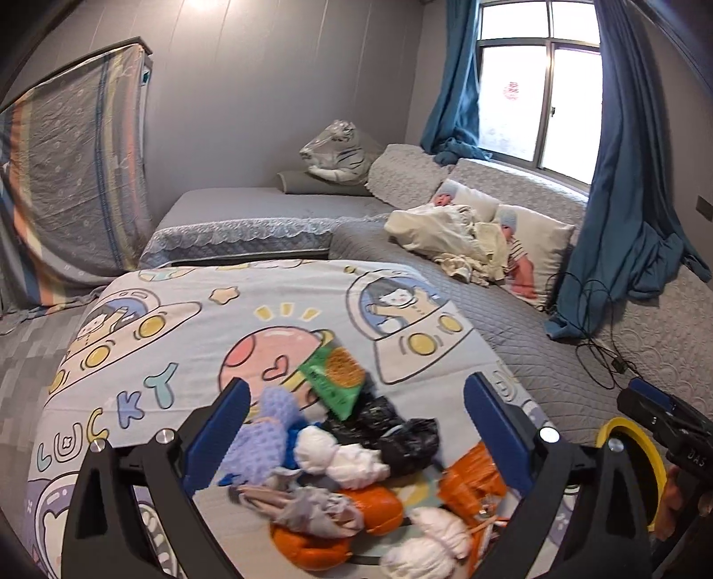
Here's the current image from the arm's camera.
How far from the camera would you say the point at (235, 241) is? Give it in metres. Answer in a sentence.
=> Its depth is about 1.19 m.
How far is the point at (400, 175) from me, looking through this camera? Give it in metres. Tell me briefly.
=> Close to 1.81 m.
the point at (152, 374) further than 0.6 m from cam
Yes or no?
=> no
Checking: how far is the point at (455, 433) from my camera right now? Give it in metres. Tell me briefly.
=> 0.28 m or so.
